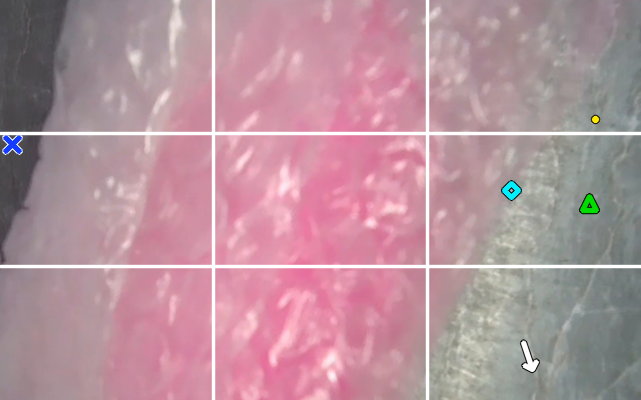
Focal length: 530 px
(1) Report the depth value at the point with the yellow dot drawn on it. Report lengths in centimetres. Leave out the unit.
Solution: 20.0
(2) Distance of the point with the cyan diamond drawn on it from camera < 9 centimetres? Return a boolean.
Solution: False
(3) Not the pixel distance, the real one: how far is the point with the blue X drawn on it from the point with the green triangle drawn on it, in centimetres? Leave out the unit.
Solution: 19.0
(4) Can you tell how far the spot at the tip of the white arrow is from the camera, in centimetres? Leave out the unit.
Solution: 18.9
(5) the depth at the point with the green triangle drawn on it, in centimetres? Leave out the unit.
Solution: 19.7
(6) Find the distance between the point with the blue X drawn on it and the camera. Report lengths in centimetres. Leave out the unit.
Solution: 17.5
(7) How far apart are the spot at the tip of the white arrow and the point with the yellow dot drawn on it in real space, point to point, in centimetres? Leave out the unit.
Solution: 7.5
